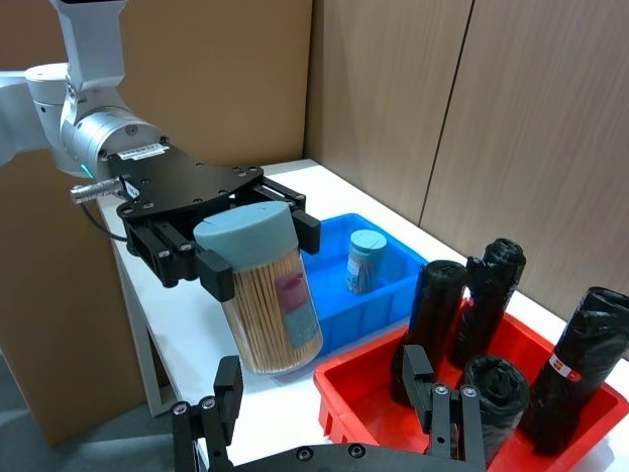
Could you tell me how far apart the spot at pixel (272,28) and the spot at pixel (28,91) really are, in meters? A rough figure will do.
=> 0.57 m
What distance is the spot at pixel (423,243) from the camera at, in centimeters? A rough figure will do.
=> 70 cm
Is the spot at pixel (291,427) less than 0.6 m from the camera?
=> yes
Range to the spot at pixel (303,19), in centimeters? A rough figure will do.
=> 83 cm
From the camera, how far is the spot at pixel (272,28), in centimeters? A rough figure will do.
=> 80 cm
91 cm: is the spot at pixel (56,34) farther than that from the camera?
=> no
